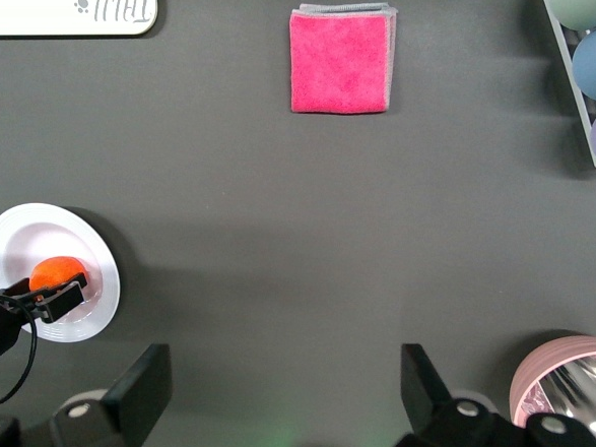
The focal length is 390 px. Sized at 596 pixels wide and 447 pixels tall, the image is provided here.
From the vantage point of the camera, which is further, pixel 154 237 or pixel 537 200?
pixel 154 237

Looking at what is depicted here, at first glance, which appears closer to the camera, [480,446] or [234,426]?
[480,446]

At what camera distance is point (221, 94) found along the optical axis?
1.674 feet

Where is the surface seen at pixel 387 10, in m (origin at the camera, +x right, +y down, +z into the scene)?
(0.104, -0.248, 0.450)

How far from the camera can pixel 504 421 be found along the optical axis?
4.21 inches

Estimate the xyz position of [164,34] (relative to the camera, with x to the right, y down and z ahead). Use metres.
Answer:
(-0.171, -0.244, 0.503)

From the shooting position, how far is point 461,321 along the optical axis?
0.535 metres

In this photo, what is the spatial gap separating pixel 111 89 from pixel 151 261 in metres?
0.247

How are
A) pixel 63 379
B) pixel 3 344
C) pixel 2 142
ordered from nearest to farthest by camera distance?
pixel 3 344, pixel 2 142, pixel 63 379

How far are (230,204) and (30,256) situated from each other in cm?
33.6

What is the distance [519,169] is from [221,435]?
23.41 inches

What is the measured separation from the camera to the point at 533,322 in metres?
0.519

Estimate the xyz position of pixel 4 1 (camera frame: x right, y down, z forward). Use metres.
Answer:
(-0.391, -0.295, 0.523)

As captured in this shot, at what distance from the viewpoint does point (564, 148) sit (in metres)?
0.464

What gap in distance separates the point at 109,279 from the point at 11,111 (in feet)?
0.915

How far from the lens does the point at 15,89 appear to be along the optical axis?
55.5 centimetres

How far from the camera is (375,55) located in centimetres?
45.7

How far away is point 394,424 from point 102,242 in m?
0.505

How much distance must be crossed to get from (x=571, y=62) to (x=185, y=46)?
458mm

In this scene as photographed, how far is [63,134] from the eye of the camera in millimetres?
560

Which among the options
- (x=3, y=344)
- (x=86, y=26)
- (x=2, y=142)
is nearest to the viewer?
(x=3, y=344)

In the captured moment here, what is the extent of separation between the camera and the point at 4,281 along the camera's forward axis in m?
0.614
